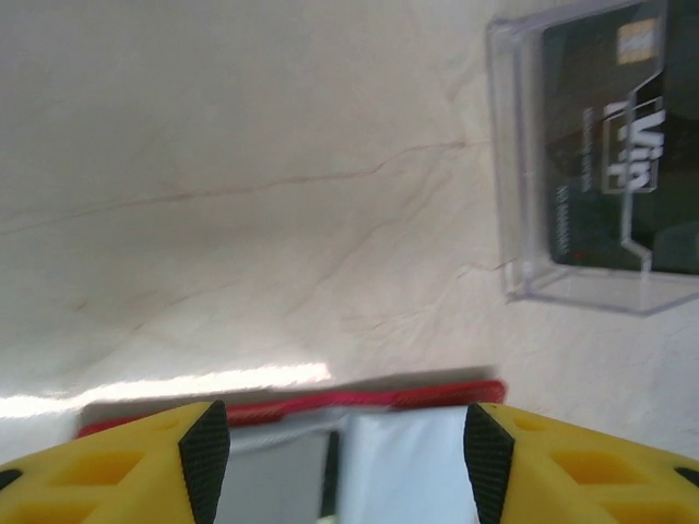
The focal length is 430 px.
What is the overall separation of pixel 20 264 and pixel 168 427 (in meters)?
0.06

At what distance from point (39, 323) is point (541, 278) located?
0.18 metres

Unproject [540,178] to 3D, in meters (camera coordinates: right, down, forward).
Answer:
(0.077, -0.033, 0.168)

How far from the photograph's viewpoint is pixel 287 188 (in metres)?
0.13

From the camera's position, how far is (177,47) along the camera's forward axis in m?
0.11

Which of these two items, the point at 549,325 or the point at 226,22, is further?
the point at 549,325

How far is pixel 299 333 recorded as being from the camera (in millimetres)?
141

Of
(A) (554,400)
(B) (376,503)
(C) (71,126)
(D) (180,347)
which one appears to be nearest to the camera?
(C) (71,126)

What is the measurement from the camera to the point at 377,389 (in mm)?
161

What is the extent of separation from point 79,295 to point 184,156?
45 millimetres

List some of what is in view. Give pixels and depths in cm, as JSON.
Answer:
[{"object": "dark-faced card", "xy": [612, 142], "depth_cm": 14.0}]

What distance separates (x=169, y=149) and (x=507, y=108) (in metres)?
0.12

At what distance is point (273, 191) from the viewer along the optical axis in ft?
0.41

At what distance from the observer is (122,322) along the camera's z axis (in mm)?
116

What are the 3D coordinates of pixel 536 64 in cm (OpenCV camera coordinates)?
(7.2, -7.4, 15.9)

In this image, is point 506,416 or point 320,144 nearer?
point 506,416

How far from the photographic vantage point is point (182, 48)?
0.352ft

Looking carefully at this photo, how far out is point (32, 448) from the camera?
113 millimetres
